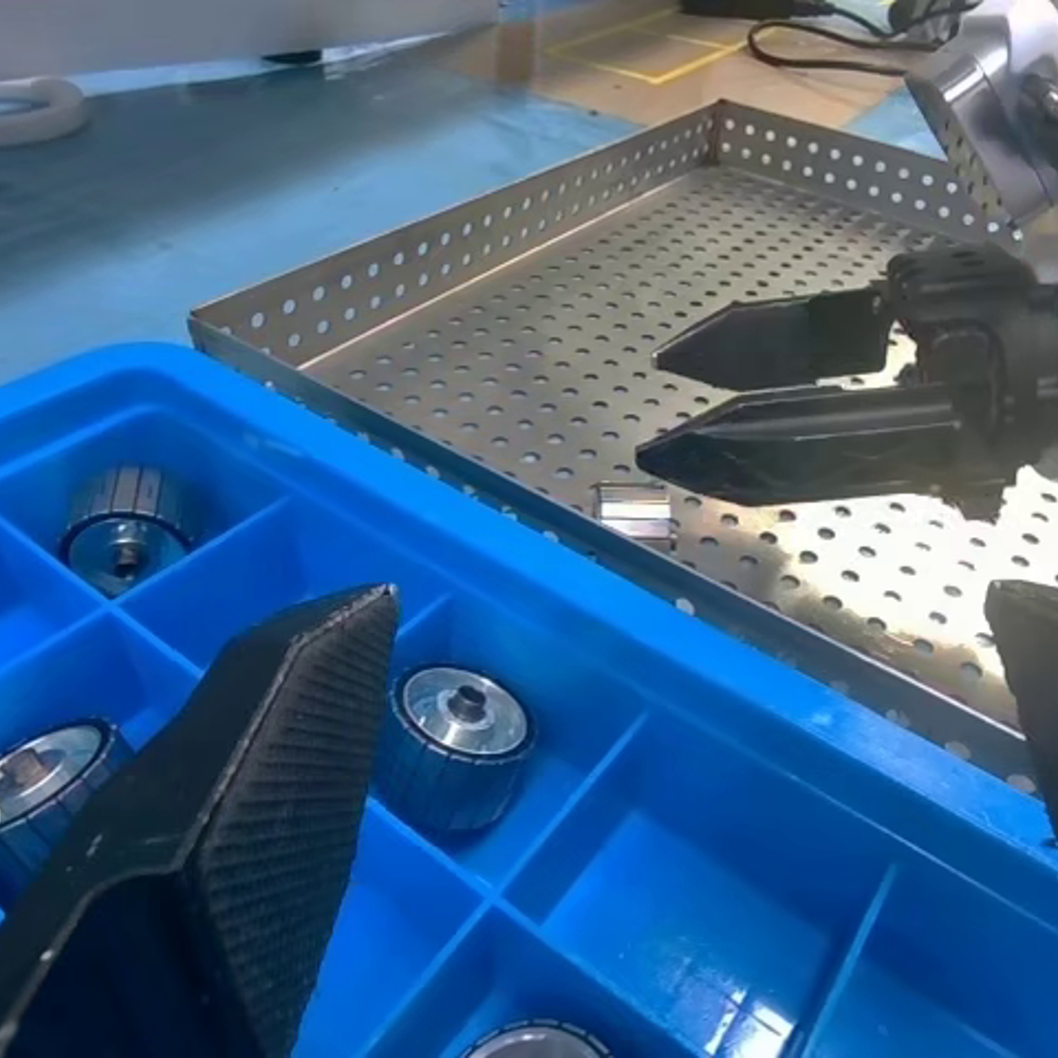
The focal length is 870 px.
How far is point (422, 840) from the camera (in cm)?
16.4
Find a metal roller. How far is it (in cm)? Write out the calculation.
Pixel: (457, 748)
Edges: (445, 832), (469, 670)
Apparent size = √((469 - 445)² + (832 - 670)²) = 164 px
Actual size ≈ 3.7 cm
Distance = focal length × actual size / apparent size = 870 × 3.7 / 164 = 19.6 cm
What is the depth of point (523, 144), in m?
0.581
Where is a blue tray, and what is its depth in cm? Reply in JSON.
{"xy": [732, 869], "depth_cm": 19.4}
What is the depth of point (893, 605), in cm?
27.5
